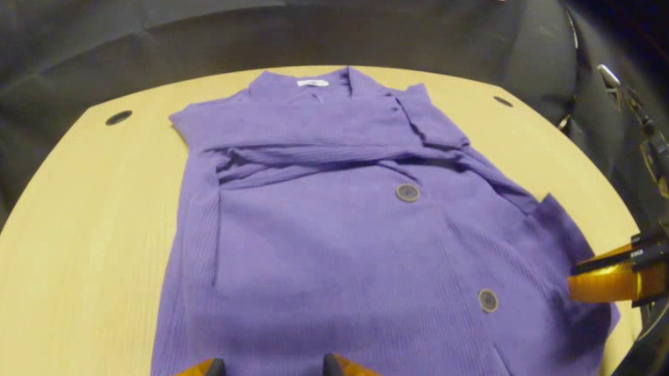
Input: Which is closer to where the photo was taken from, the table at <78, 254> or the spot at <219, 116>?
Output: the table at <78, 254>
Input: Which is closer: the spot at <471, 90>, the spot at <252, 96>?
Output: the spot at <252, 96>
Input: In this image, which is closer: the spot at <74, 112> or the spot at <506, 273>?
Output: the spot at <506, 273>
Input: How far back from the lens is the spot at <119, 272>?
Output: 7.2 in
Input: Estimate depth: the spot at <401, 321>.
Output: 6.8 in
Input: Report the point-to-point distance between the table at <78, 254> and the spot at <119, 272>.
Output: 2.7 in
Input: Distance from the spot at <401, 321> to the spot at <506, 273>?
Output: 4.8 in
